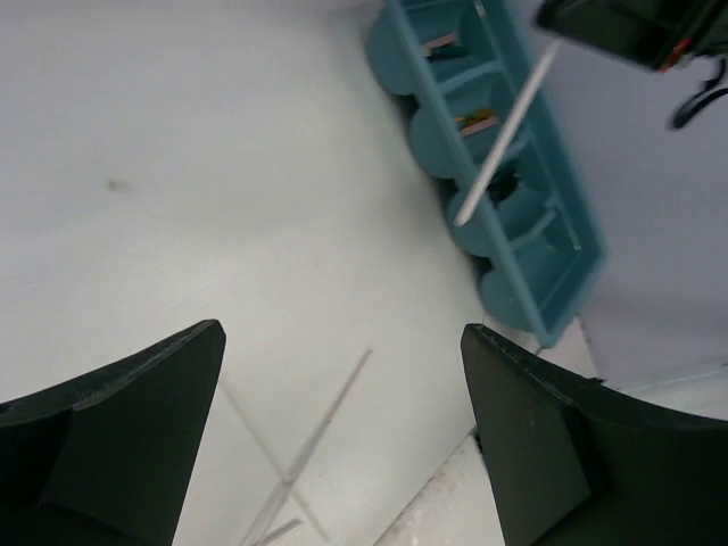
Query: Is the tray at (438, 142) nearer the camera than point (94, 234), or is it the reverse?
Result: Point (94, 234)
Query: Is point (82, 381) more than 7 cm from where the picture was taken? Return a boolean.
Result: True
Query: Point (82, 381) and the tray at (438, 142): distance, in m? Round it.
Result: ~0.53 m
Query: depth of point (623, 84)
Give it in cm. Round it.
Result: ~66 cm
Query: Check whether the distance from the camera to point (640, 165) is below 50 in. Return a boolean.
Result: True
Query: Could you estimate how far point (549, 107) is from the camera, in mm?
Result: ~705 mm
